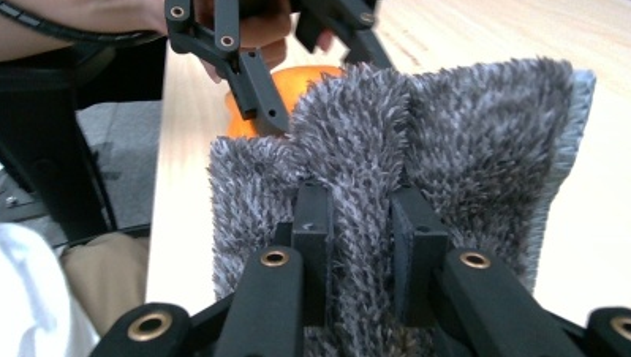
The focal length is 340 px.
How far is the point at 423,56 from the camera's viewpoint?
0.372 meters

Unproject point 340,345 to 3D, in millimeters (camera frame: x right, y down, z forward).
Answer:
(7, 43, 87)

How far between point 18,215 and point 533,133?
1.480 meters

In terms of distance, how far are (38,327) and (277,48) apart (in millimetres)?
250

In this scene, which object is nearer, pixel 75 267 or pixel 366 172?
pixel 366 172

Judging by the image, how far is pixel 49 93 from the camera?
13.49 inches

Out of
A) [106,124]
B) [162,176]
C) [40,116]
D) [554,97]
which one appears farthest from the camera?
[106,124]

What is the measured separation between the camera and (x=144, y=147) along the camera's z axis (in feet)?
4.497

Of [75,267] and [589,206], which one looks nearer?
[589,206]

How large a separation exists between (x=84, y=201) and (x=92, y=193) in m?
0.016

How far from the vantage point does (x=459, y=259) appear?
6.9 cm

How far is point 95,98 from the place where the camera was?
1.268 meters

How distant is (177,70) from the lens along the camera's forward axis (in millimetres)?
385

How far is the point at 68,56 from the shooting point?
0.313 meters

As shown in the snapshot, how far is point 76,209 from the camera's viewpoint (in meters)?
0.458

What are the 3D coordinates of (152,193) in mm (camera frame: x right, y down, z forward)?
(-562, 52, 1191)

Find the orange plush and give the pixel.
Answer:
(302, 79)

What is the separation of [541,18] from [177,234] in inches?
19.24
